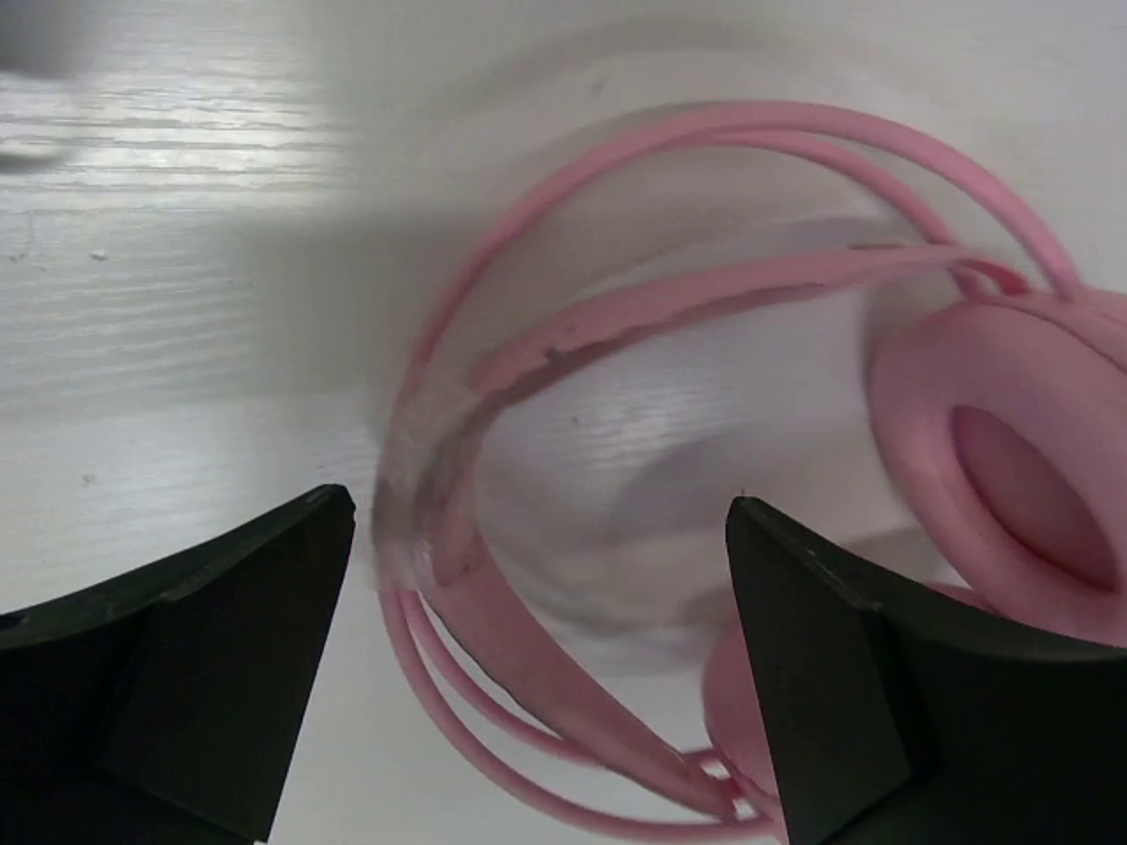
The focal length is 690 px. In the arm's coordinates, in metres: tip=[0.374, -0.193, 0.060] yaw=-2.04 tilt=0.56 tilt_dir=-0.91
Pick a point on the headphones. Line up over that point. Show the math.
Headphones: at (999, 396)
Going straight down, the gripper lands at: (498, 427)
Error right in the image ≈ 0.110 m
Error up in the image ≈ 0.019 m
Image right, in the arm's axes = (cos(yaw), sin(yaw)) = (cos(-2.04), sin(-2.04)) = (-0.452, -0.892)
Image up, in the arm's axes = (-sin(yaw), cos(yaw)) = (0.892, -0.452)
Move = error right × image right + error up × image up = 0.110 × (-0.452, -0.892) + 0.019 × (0.892, -0.452) = (-0.033, -0.107) m
New position = tip + move = (0.374, -0.193) + (-0.033, -0.107) = (0.341, -0.300) m
Distance to move = √((-0.033)² + (-0.107)²) = 0.112 m
Lined up already (within 0.02 m)? 0.112 ≥ 0.02, so no
